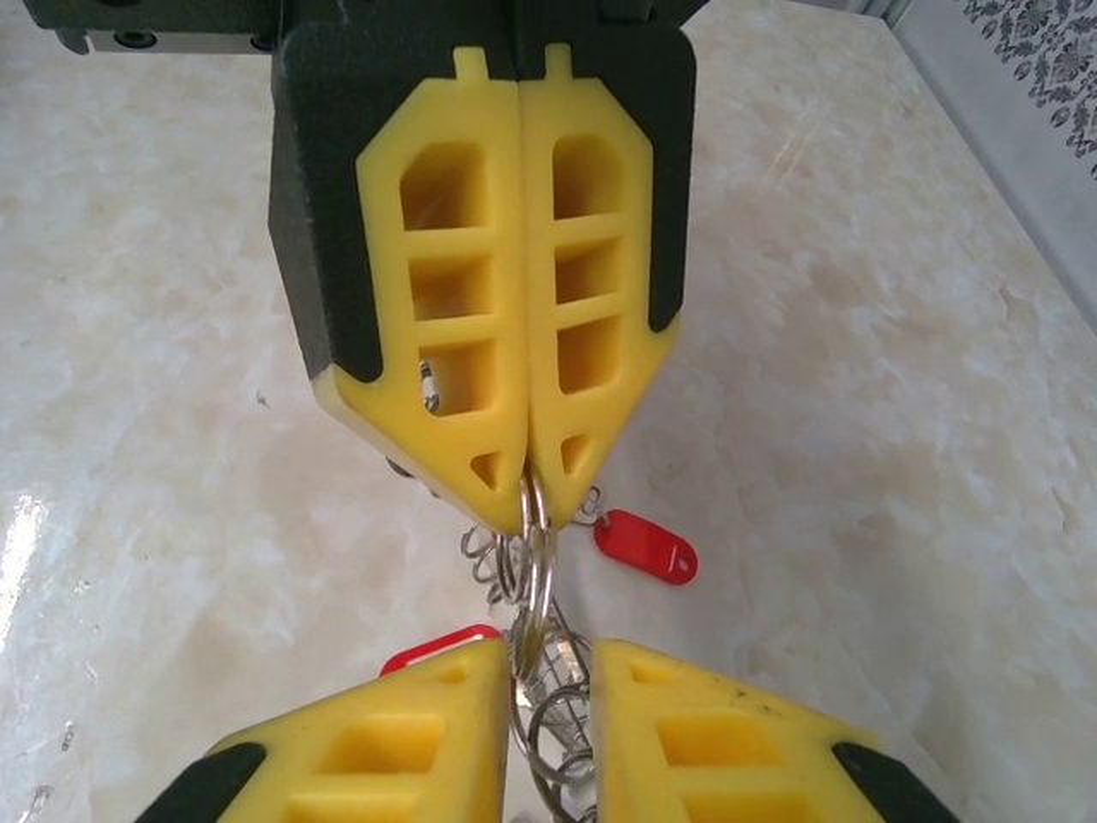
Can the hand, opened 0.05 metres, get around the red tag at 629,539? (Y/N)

Y

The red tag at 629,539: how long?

About 0.049 metres

